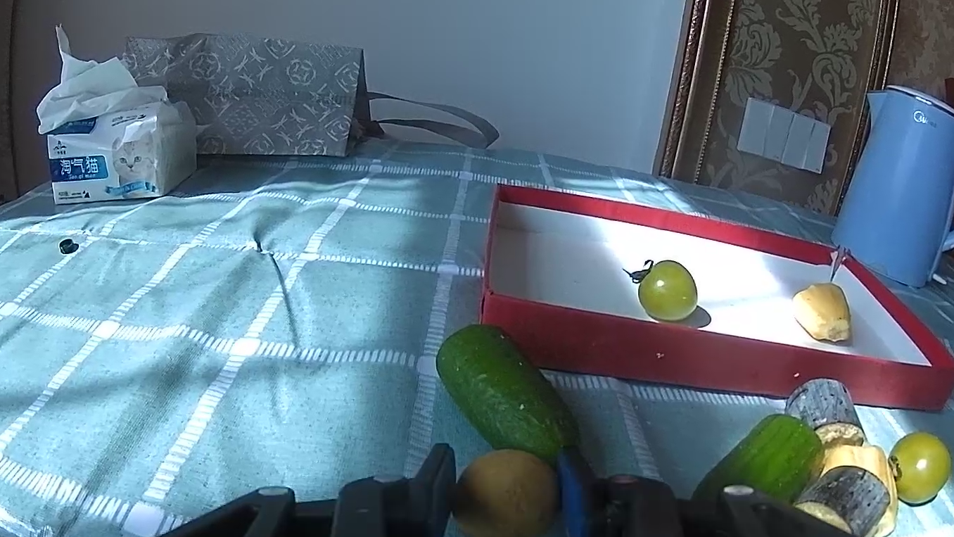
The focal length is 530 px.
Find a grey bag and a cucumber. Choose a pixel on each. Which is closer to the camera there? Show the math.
Grey bag: pixel (257, 95), depth: about 46.4 cm
Cucumber: pixel (499, 390), depth: about 18.4 cm
Depths: 18.4 < 46.4
Answer: cucumber
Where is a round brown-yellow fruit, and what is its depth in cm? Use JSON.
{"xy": [507, 498], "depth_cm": 12.9}
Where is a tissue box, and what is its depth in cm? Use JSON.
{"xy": [136, 152], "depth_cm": 34.6}
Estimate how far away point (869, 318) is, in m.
0.357
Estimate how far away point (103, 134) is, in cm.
33.4
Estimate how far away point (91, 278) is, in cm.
25.5
